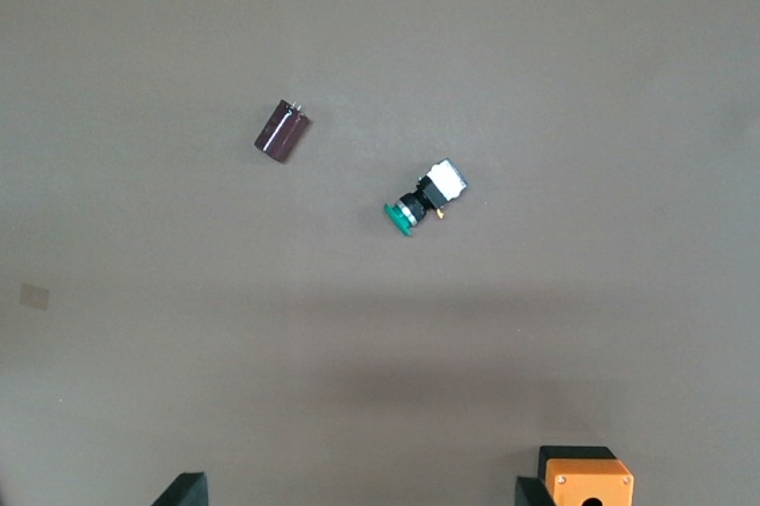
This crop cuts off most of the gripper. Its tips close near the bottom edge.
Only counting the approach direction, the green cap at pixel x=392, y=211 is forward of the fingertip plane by 0.356 metres.
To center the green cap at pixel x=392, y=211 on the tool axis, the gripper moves 0.006 metres right and 0.103 metres up.
